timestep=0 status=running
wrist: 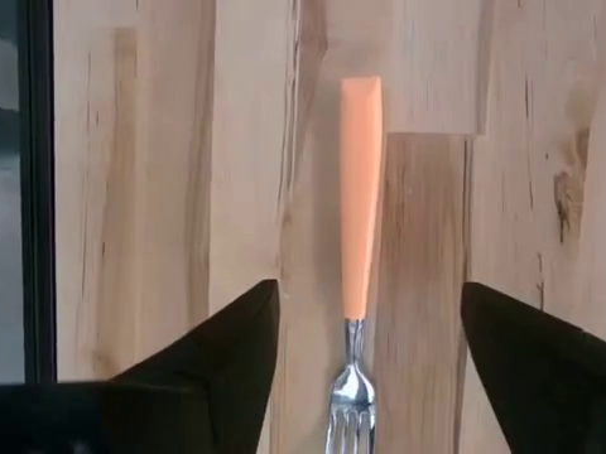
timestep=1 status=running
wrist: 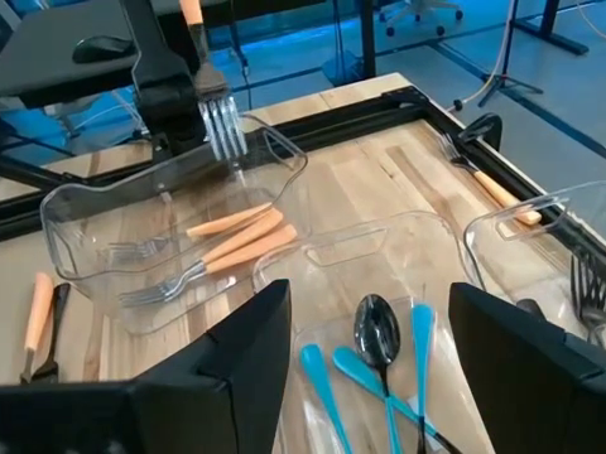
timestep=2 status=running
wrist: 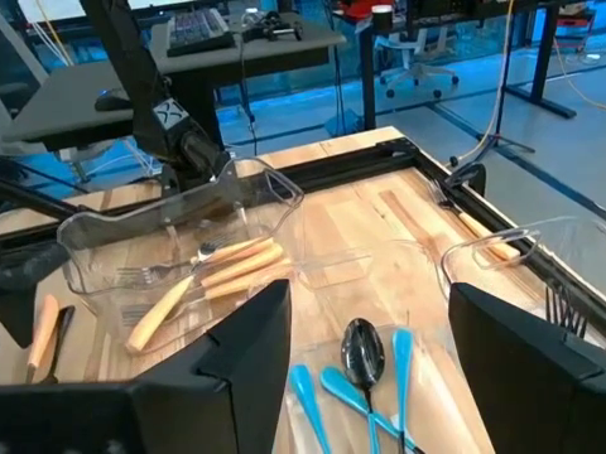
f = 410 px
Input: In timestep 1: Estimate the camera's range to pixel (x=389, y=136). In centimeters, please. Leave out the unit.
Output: 63.1
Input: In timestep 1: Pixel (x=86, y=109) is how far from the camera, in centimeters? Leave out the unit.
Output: 231.5
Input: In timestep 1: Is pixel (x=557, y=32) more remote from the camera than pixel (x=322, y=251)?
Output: yes
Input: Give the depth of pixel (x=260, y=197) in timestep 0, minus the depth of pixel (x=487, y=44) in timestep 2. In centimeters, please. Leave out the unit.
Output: -340.2
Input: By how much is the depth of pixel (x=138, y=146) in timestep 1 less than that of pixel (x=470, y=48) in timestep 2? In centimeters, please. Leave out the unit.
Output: 287.3
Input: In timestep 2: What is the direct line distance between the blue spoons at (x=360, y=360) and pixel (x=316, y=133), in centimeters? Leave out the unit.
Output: 270.4
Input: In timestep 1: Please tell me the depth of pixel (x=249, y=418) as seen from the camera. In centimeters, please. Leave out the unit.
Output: 6.9
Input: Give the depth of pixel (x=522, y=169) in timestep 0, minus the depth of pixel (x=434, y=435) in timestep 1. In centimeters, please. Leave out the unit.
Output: -13.6
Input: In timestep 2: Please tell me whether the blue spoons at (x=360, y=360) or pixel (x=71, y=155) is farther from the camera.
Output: pixel (x=71, y=155)
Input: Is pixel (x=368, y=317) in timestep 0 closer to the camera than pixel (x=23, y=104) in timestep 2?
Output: yes
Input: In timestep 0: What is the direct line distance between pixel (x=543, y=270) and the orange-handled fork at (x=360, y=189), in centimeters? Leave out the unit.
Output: 9.0
